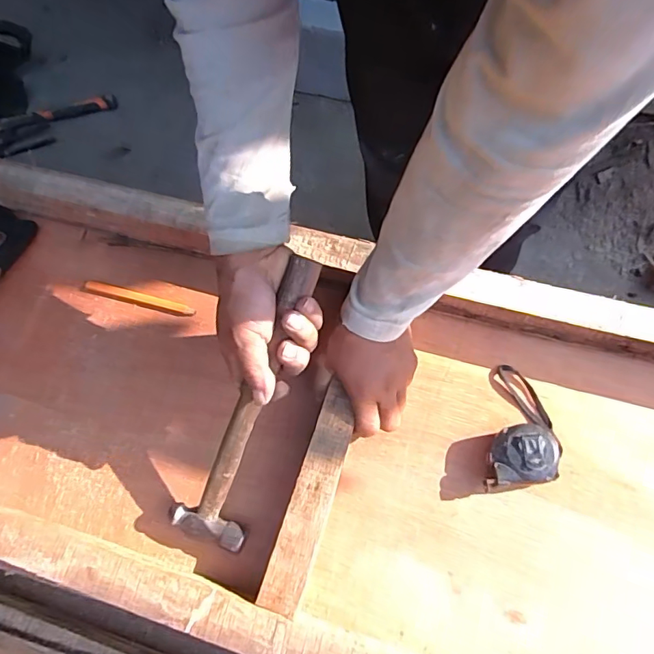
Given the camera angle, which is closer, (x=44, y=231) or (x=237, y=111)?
(x=237, y=111)

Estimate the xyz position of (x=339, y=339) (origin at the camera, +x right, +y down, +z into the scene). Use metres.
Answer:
(0.012, 0.012, 0.477)

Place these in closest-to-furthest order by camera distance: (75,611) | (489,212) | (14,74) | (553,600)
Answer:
1. (489,212)
2. (553,600)
3. (75,611)
4. (14,74)

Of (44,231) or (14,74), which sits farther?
(14,74)

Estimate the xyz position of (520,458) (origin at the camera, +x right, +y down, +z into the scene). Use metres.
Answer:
(0.189, 0.129, 0.476)

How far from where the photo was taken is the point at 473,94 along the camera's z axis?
0.269m

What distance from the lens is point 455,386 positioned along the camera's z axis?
1.787 feet

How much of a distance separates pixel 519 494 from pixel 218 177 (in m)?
0.421

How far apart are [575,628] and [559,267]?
0.808 m

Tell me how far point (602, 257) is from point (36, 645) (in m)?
1.255

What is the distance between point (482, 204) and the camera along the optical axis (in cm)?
32.4

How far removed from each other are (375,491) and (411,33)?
1.608 feet

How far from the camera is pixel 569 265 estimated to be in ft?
3.515

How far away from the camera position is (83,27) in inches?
58.41

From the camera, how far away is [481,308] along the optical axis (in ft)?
1.744

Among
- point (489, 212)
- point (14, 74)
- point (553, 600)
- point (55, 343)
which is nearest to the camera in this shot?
point (489, 212)

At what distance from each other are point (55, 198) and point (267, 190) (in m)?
0.348

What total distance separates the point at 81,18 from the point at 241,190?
5.040ft

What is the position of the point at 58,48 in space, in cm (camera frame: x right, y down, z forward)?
(-79.3, -82.4, 143.7)

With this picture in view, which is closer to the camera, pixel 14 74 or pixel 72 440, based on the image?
pixel 72 440

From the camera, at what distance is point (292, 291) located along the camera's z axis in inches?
16.23

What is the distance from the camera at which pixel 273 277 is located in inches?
16.24

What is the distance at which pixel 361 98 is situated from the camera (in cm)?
67.8
